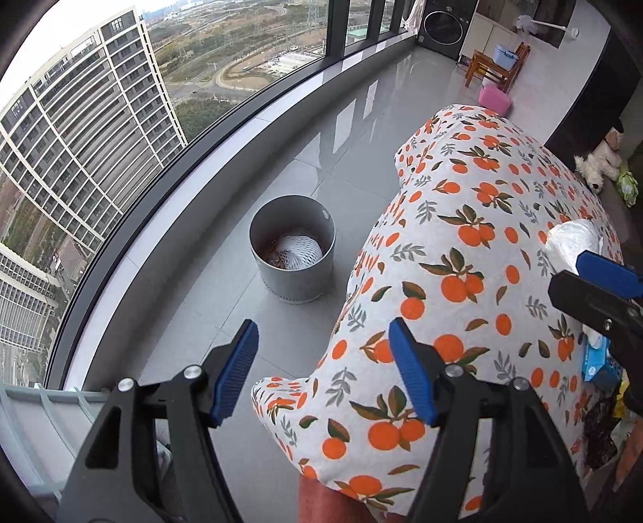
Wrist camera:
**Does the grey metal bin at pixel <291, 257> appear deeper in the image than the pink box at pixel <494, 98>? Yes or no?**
no

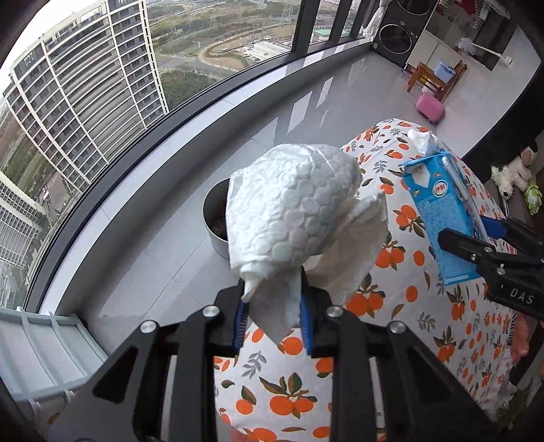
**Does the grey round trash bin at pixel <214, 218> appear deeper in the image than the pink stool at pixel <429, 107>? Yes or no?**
no

